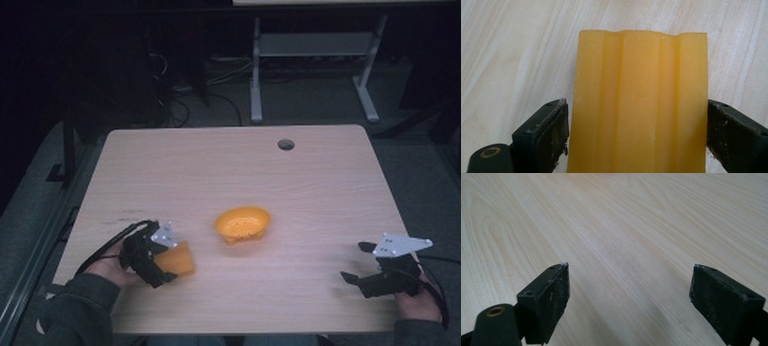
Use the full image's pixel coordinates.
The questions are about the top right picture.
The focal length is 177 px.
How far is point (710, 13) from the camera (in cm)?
12.7
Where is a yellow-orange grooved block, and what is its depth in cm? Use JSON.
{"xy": [637, 113], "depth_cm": 8.0}
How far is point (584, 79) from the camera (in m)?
0.082
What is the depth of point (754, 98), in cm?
11.9
